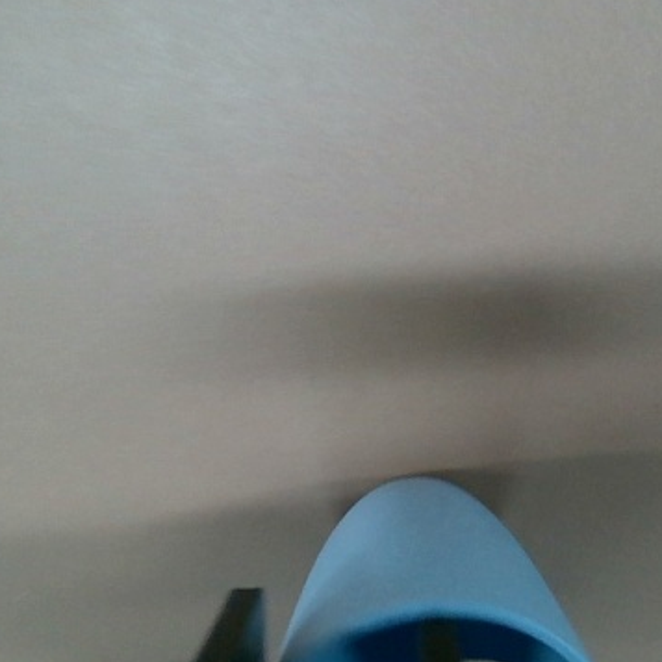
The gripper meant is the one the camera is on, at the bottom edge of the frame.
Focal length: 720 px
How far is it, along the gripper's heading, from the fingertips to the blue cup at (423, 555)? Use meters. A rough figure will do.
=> 0.01m
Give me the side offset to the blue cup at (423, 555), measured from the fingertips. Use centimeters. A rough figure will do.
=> right: 2cm
